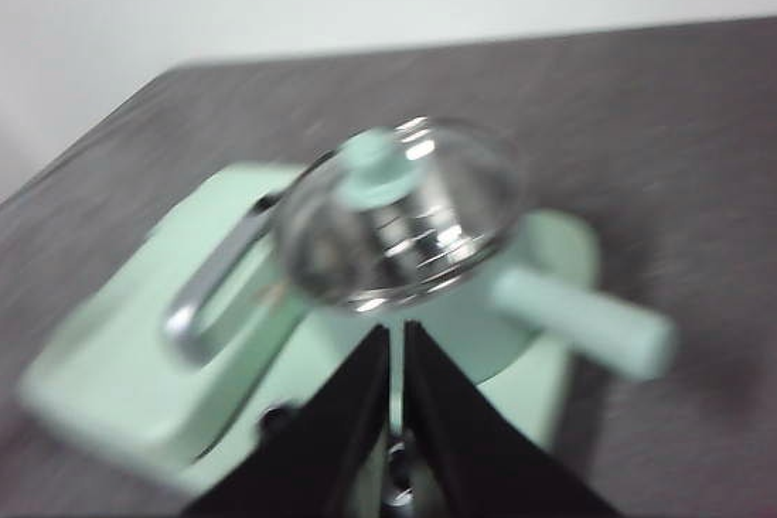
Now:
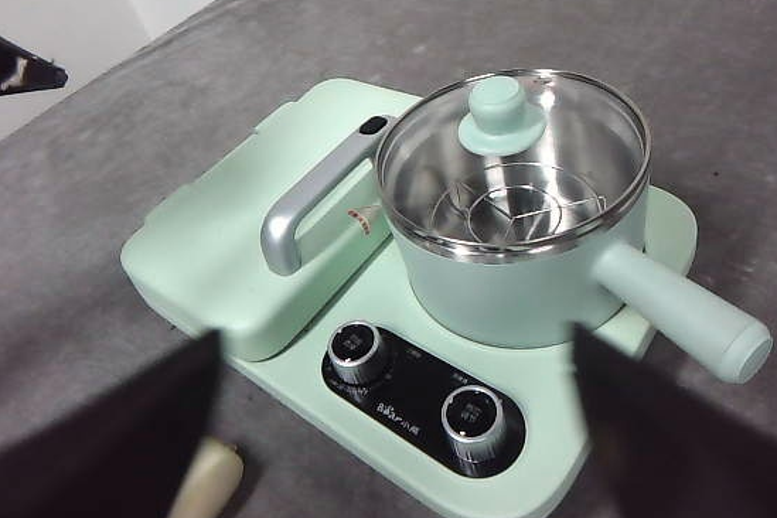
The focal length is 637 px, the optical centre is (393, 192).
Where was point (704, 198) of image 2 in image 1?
[600, 216]
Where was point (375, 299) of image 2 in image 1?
[297, 378]
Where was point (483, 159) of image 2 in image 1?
[376, 215]
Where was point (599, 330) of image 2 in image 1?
[518, 363]
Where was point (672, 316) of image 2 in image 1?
[575, 327]
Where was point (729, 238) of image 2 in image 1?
[626, 249]
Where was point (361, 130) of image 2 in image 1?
[254, 211]
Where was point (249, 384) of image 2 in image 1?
[181, 498]
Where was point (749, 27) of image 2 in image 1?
[606, 59]
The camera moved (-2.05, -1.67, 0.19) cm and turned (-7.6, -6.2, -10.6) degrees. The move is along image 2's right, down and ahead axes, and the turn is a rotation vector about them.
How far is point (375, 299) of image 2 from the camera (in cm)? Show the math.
Same point in image 1: (297, 378)
Lens distortion: small
Corrected for the turn = (297, 378) rotated by (7.6, 6.2, 10.6) degrees = (344, 274)
Disparity in x = 344 - 375 = -31 px
Pixels from centre = 344 - 393 = -49 px
Depth = (focal length * move right - pixels from centre * move ahead) / disparity = (637 * (-2.05) - (-49) * 0.19) / (-31) = (-1305.85 - (-9.31)) / (-31) = -1296.54 / (-31) = 41.8 cm
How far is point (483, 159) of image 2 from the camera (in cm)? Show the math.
Same point in image 1: (376, 215)
Lens distortion: small
Corrected for the turn = (376, 215) rotated by (7.6, 6.2, 10.6) degrees = (449, 134)
Disparity in x = 449 - 483 = -34 px
Pixels from centre = 449 - 393 = 56 px
Depth = (focal length * move right - pixels from centre * move ahead) / disparity = (637 * (-2.05) - 56 * 0.19) / (-34) = (-1305.85 - 10.64) / (-34) = -1316.49 / (-34) = 38.7 cm
